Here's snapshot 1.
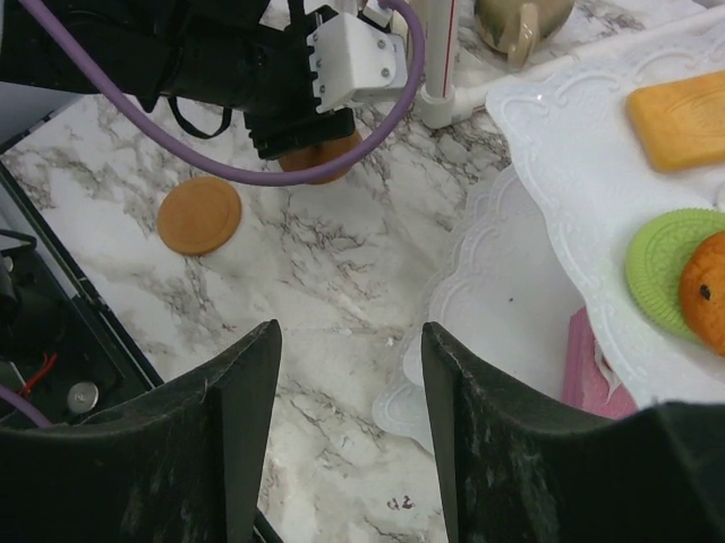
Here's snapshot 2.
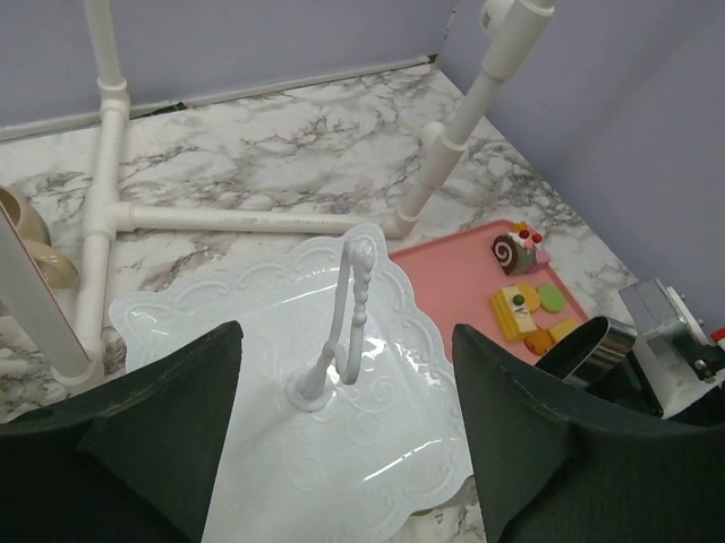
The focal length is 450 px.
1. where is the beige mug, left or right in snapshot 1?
Right
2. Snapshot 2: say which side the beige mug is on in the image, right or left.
Left
